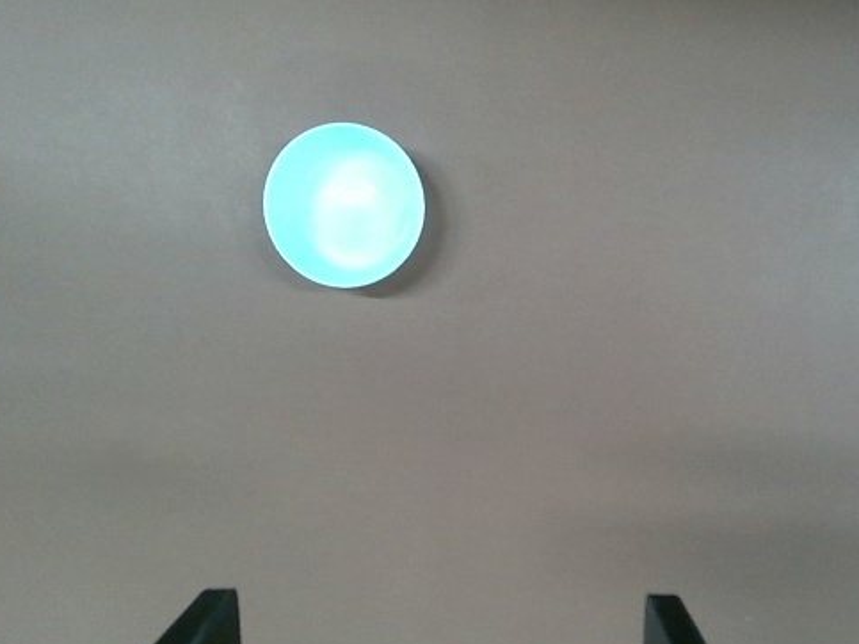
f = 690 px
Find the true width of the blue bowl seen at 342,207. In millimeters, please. approx. 121 mm
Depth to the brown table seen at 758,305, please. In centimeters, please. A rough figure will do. approx. 55 cm
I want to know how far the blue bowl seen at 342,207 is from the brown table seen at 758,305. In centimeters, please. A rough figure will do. approx. 34 cm
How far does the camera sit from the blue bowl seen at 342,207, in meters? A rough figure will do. approx. 0.54 m
